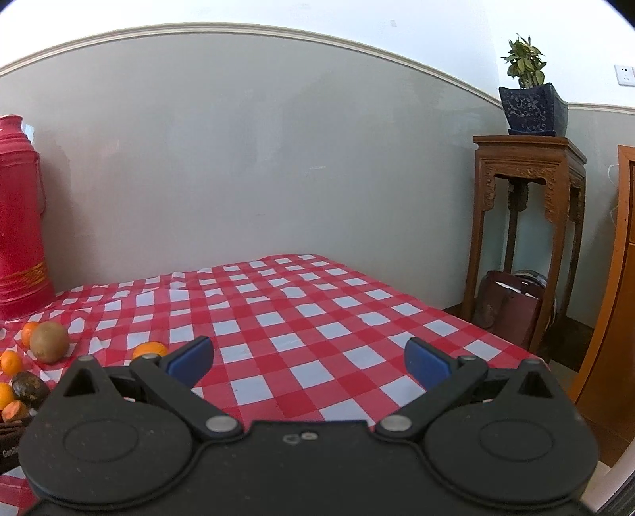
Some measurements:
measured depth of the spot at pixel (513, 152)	60.5 cm
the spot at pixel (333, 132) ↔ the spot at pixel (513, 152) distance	48.9 cm
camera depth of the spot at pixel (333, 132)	63.3 cm
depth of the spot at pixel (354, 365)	25.6 cm
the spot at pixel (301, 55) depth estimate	55.4 cm
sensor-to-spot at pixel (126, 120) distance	44.5 cm
